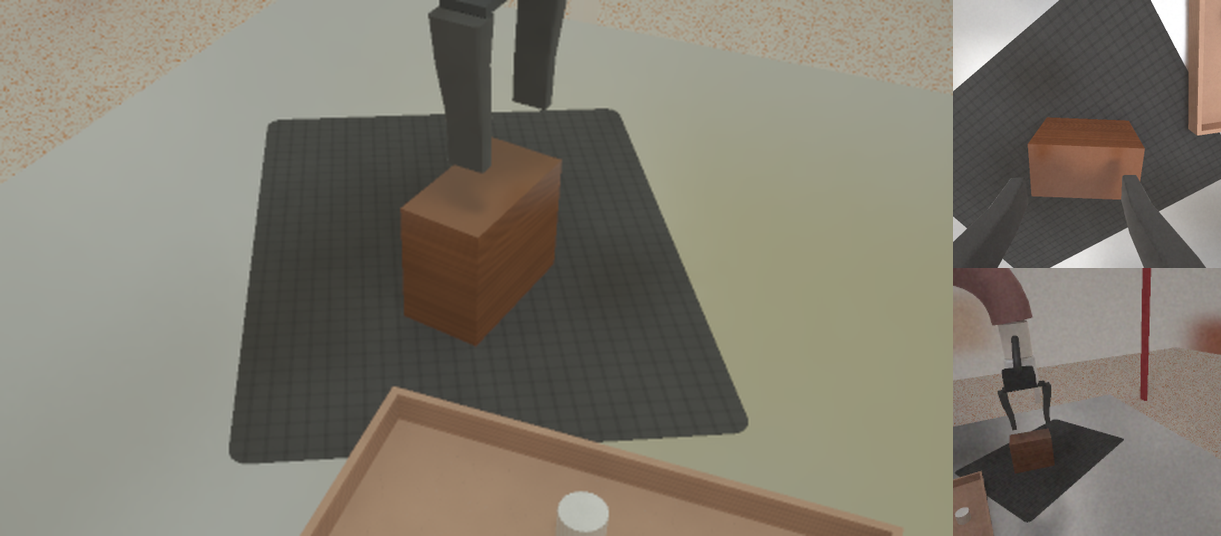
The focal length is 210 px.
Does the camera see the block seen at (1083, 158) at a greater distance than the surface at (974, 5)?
No.
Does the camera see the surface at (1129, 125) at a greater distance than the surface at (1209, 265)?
No.
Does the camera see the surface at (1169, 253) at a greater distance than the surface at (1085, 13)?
No.
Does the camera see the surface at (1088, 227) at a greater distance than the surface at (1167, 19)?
Yes.
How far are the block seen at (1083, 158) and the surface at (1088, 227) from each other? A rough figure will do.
16 cm.
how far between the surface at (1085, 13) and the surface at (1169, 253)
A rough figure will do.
20 cm.
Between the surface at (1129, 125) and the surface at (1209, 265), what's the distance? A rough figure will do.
26 cm.
